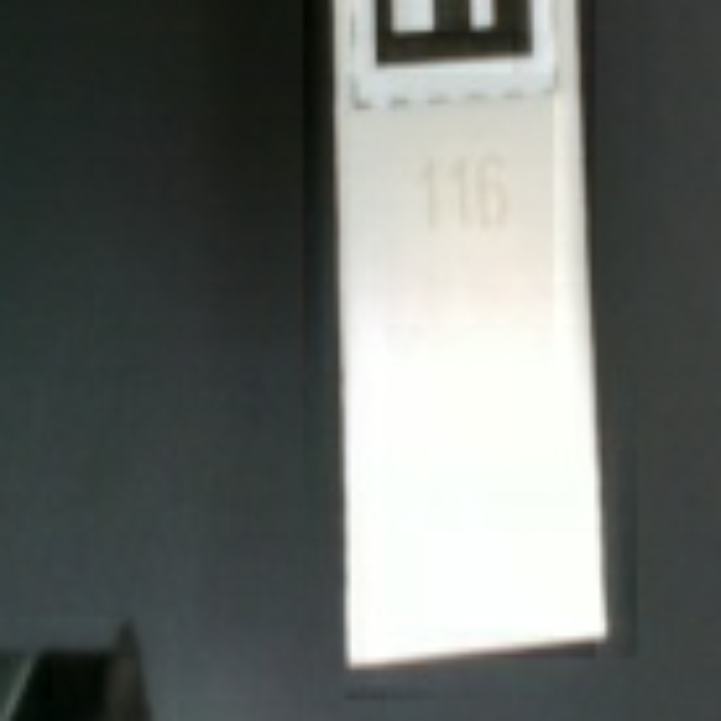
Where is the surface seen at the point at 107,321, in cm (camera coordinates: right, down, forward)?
(-3.9, -0.4, 13.3)

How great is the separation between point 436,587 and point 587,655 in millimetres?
41

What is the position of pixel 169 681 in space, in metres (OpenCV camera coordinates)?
(-0.028, 0.027, 0.130)

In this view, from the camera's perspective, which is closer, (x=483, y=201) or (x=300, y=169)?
(x=483, y=201)

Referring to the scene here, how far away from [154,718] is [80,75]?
5.7 centimetres

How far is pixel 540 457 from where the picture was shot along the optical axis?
0.322 ft

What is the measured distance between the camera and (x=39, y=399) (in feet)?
0.435

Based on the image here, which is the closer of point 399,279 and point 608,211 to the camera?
point 399,279

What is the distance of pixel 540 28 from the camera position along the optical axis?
0.101 meters

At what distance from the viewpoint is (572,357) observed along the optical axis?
0.324 feet

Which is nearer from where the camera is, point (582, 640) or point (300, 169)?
point (582, 640)

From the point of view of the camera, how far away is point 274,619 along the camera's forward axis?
13.0 centimetres

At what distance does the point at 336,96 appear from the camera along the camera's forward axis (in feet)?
0.334

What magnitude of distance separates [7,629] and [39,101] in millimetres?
46

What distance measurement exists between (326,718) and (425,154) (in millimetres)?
54

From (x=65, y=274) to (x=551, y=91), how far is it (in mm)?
78

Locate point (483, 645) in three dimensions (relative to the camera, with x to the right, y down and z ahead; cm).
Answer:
(1.4, 1.9, 9.7)

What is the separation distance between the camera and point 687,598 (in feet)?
0.417

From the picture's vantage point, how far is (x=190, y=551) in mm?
131

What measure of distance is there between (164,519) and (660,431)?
7.8 centimetres

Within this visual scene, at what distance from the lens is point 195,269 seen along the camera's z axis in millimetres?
133
